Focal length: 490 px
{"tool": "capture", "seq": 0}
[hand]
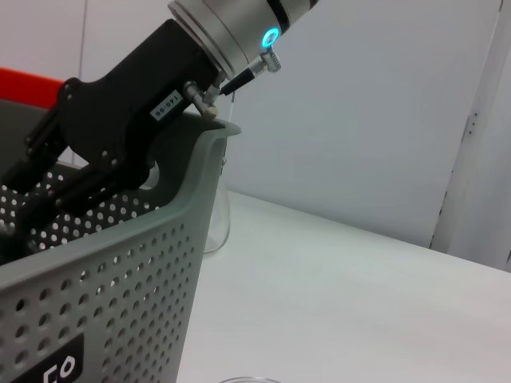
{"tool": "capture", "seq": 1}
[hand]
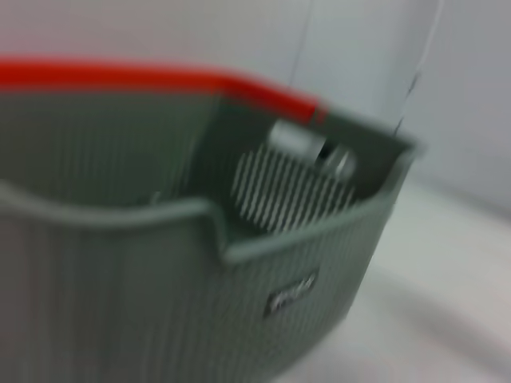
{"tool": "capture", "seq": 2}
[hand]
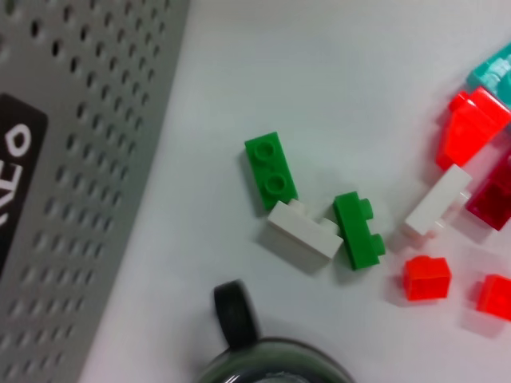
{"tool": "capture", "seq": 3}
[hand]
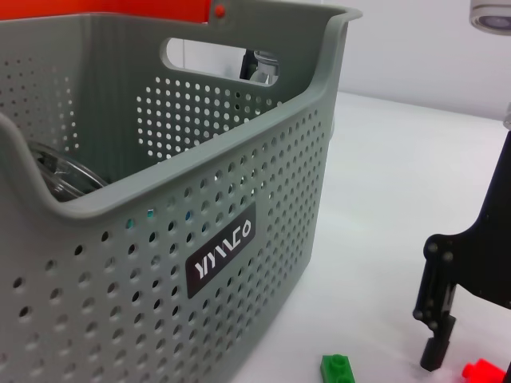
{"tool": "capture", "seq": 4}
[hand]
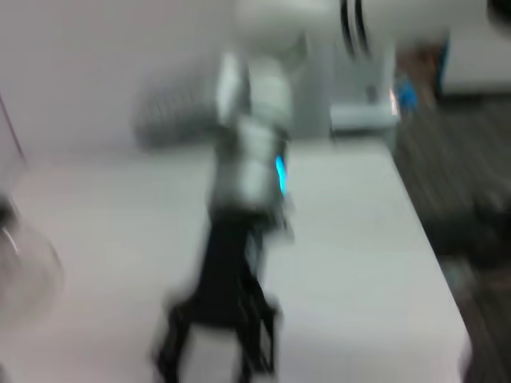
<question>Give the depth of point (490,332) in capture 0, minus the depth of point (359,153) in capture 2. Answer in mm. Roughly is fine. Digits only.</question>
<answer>315</answer>
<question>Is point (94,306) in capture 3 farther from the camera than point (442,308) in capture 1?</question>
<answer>No</answer>
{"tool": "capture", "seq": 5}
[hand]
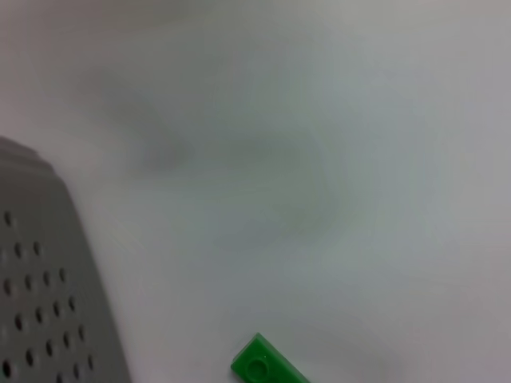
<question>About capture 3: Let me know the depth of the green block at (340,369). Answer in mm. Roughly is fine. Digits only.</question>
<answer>288</answer>
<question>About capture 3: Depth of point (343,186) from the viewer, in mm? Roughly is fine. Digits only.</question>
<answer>538</answer>
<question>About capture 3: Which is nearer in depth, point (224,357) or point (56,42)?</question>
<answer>point (224,357)</answer>
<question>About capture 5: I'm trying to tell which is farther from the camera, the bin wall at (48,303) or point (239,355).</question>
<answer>point (239,355)</answer>
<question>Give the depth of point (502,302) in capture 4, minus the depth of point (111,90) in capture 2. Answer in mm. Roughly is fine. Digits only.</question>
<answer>1200</answer>
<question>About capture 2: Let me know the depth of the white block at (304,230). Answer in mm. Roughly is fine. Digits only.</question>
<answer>205</answer>
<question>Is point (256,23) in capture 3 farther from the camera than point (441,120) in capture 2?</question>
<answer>Yes</answer>
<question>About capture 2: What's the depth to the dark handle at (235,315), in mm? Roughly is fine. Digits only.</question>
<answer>178</answer>
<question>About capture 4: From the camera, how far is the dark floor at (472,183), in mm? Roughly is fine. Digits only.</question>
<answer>1851</answer>
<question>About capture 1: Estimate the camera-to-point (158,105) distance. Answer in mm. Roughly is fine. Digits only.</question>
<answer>492</answer>
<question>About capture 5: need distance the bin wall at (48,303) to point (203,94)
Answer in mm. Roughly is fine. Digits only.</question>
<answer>105</answer>
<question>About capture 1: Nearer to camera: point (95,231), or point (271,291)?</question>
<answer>point (95,231)</answer>
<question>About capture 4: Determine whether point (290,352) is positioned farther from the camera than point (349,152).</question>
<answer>No</answer>
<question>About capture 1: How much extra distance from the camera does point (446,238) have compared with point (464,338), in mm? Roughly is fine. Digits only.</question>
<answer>233</answer>
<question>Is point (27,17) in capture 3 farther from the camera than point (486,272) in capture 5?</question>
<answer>Yes</answer>
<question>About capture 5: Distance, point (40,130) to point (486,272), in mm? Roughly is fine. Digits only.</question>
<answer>196</answer>
